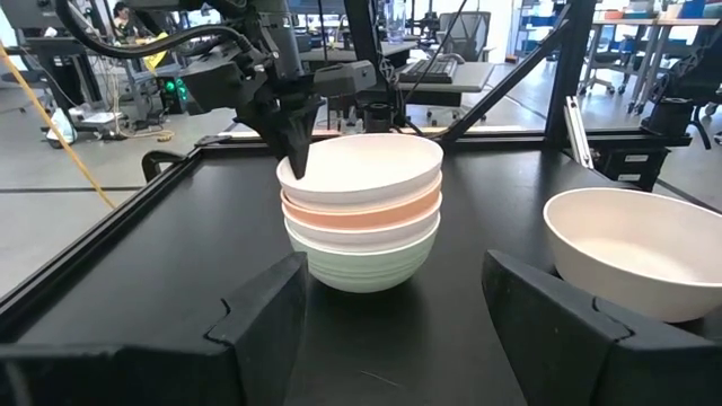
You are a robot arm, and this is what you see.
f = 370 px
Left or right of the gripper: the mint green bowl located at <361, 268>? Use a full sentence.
Compared with the jaws, the mint green bowl located at <361, 268> is off to the left.

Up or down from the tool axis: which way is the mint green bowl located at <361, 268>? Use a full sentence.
In gripper coordinates, the vertical direction toward the mint green bowl located at <361, 268> is down.

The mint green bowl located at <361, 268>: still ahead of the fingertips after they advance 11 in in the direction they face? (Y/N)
N

